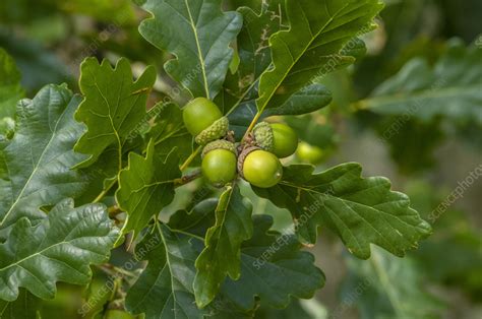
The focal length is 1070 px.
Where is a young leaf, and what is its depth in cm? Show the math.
Position in the image: (348, 207)
Endpoints: (254, 189), (427, 234)
Apparent size = √((427 - 254)² + (234 - 189)²) = 179 px
True size ≈ 8.1 cm
Distance from the camera = focal length × true size / apparent size = 1070 × 8.1 / 179 = 48.4 cm
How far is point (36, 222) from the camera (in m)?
0.486
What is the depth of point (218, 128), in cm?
47.4
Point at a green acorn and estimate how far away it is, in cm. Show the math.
Position in the image: (219, 163)
Endpoints: (218, 186), (221, 140)
Apparent size = √((221 - 218)² + (186 - 140)²) = 46 px
True size ≈ 2.0 cm
Distance from the camera = focal length × true size / apparent size = 1070 × 2.0 / 46 = 46.5 cm
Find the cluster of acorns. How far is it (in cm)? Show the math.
Position in the image: (241, 153)
Endpoints: (184, 123), (282, 166)
Apparent size = √((282 - 184)² + (166 - 123)²) = 107 px
True size ≈ 4.7 cm
Distance from the camera = focal length × true size / apparent size = 1070 × 4.7 / 107 = 47.0 cm
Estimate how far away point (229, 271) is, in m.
0.472
